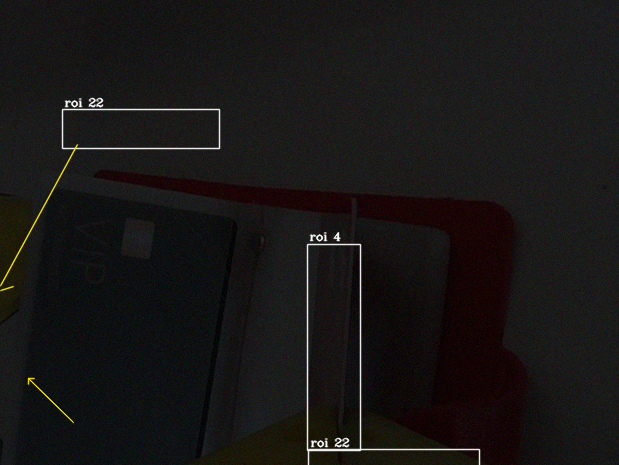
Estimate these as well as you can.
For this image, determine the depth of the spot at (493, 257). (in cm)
10.3 cm
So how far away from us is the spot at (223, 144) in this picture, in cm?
18.5 cm
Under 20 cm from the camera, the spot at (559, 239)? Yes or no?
Yes
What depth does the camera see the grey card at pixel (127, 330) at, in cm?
14.9 cm
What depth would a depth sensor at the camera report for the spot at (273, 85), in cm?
16.7 cm
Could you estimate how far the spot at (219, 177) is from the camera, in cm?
18.4 cm
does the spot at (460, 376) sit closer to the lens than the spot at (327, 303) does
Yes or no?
Yes
